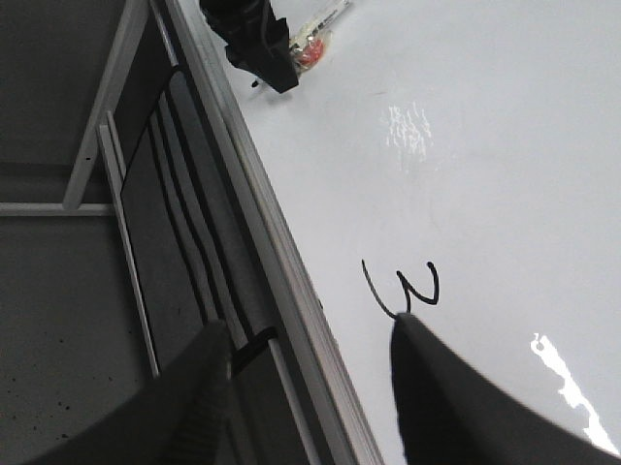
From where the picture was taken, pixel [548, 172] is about 13 inches away.
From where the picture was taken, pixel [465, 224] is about 14 inches away.
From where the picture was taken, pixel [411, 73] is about 16 inches away.
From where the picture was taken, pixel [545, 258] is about 13 inches away.
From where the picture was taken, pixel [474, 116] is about 15 inches away.
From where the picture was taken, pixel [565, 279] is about 12 inches away.
